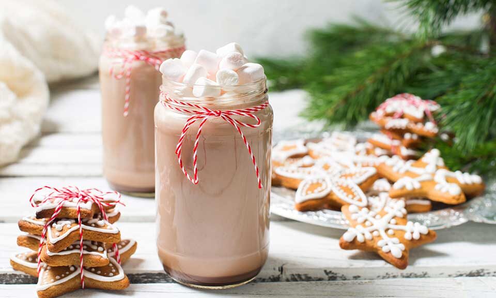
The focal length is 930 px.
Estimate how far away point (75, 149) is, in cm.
92.0
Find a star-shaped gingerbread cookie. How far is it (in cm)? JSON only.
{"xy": [384, 232], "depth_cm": 68.9}
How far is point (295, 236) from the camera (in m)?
0.731
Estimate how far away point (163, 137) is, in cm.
63.0
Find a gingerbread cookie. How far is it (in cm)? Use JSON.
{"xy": [430, 180], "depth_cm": 74.6}
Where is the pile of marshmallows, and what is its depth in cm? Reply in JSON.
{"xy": [212, 70], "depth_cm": 62.0}
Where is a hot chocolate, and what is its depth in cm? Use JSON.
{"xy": [222, 188], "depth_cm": 61.9}
